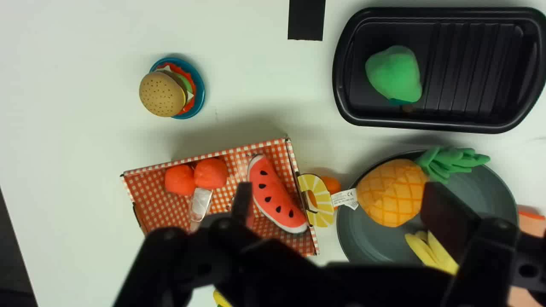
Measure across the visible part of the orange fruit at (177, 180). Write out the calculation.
Real span ~ 4.8 cm
Opposite edges: (164, 180), (193, 180)
Span in the image = 193 - 164 = 29 px
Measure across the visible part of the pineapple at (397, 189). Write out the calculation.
Real span ~ 13.7 cm
Opposite edges: (366, 213), (453, 148)
Span in the image = sqrt((453 - 366)**2 + (213 - 148)**2) = 109 px
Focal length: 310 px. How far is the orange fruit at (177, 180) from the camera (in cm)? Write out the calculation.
Depth = focal length * real span / span in the image = 310 * 4.8 / 29 = 51.3 cm
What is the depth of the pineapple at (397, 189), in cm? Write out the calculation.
Depth = focal length * real span / span in the image = 310 * 13.7 / 109 = 39.0 cm
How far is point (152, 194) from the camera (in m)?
0.510
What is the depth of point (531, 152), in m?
0.439
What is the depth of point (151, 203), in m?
0.506
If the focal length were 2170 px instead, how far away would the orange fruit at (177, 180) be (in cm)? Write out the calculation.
Depth = focal length * real span / span in the image = 2170 * 4.8 / 29 = 359.2 cm
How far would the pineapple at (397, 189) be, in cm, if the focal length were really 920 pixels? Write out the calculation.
Depth = focal length * real span / span in the image = 920 * 13.7 / 109 = 115.6 cm
